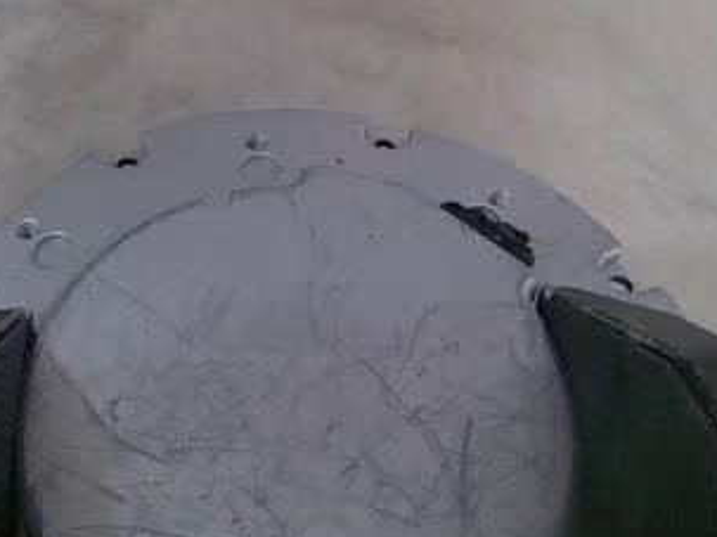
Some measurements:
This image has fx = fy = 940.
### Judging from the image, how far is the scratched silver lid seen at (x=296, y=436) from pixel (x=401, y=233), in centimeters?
2.9 centimeters

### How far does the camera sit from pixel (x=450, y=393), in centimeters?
10.1 centimeters

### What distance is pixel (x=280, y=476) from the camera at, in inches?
3.7 inches

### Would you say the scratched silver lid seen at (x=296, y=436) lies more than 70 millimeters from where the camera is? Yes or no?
Yes

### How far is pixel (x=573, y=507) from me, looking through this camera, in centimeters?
9.7 centimeters

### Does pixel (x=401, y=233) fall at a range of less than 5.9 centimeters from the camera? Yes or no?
No

